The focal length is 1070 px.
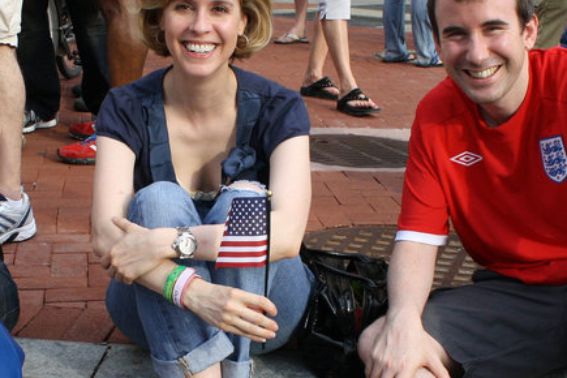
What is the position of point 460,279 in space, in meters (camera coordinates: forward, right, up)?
(3.75, 0.61, -0.32)

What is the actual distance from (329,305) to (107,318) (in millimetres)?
893

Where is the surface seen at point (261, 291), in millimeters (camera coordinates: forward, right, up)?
(2738, -57, -262)

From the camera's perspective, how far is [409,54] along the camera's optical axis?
958cm

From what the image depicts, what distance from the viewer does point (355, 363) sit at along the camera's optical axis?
116 inches

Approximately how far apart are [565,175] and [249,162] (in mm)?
826

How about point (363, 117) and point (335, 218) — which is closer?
point (335, 218)

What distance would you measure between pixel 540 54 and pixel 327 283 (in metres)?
0.83

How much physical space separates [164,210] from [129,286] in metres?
0.31

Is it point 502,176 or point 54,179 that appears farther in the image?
point 54,179

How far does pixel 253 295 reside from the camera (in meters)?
2.60

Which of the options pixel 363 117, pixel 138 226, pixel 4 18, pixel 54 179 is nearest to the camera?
pixel 138 226

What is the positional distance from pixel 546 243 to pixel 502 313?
0.73ft

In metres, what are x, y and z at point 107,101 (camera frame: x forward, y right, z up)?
(2.99, -0.49, 0.24)

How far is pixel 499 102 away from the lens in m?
2.78

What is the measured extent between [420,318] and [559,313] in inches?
14.9

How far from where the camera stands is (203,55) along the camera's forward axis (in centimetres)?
284

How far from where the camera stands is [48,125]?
21.2 ft

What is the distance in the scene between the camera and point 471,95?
2782 mm

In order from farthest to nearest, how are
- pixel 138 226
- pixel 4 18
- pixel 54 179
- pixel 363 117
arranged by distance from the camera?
pixel 363 117 → pixel 54 179 → pixel 4 18 → pixel 138 226

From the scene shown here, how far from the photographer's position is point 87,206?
476 centimetres

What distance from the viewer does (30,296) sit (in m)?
3.69
